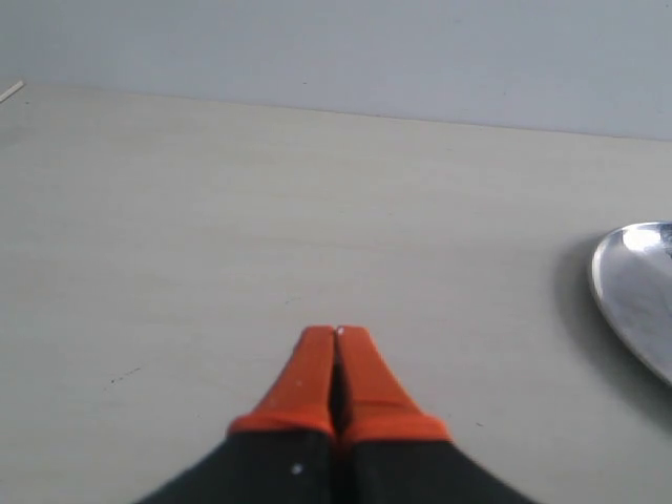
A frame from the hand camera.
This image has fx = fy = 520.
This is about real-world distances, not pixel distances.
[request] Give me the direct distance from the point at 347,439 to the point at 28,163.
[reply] Roughly 515 millimetres
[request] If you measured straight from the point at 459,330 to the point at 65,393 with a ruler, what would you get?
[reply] Roughly 256 millimetres
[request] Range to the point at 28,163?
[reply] Roughly 499 millimetres
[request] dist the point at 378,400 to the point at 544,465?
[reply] Roughly 258 millimetres
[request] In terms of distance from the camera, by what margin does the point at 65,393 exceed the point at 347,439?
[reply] Roughly 215 millimetres
